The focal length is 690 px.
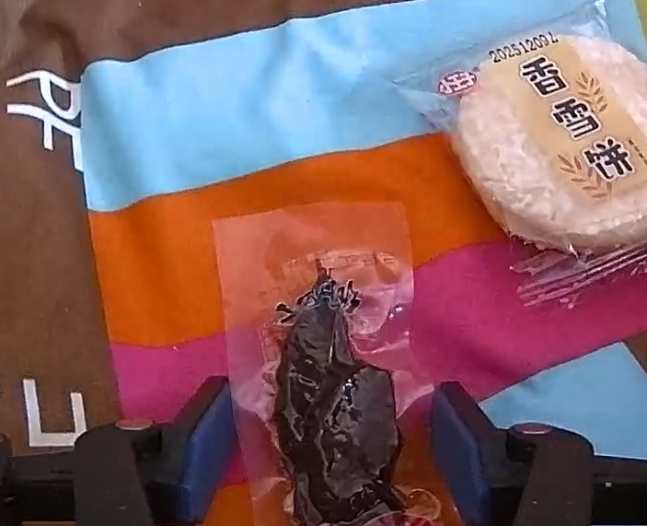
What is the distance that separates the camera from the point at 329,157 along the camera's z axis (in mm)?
194

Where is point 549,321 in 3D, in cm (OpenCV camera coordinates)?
(5.9, 1.5, 17.3)

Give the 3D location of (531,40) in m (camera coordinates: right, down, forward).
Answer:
(0.063, -0.067, 0.195)

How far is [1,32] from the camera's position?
19.8cm

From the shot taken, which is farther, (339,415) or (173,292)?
(173,292)

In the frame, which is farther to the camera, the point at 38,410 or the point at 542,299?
the point at 542,299

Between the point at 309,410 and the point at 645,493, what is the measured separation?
0.076m

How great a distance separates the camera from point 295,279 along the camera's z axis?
17.9 centimetres

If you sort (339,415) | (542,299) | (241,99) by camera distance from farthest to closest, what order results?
(241,99), (542,299), (339,415)

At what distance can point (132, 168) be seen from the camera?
0.190m

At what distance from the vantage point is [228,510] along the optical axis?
141 mm

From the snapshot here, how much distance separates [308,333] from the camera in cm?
16.2

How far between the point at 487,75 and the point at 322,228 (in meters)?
0.066

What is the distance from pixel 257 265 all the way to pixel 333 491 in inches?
2.62

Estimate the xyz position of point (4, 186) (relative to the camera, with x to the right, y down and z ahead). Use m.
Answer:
(-0.086, -0.020, 0.171)

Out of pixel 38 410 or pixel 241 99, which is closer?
pixel 38 410

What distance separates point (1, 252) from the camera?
165mm

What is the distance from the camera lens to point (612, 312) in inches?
6.84

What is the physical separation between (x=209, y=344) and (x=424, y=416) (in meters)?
0.056

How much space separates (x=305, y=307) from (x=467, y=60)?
0.088 meters

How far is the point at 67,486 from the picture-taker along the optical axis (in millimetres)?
89

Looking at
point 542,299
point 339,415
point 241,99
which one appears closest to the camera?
point 339,415

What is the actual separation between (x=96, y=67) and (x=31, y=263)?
0.068 m
